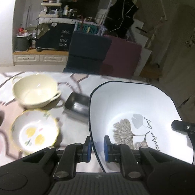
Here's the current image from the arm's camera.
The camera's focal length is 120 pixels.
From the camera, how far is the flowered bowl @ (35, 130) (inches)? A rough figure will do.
13 in
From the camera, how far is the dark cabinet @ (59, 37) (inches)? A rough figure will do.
72 in
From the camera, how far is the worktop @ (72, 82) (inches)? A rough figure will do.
22 in
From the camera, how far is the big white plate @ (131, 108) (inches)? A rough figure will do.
8 in
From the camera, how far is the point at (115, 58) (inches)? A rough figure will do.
78 in
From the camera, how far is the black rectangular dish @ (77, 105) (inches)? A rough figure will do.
18 in
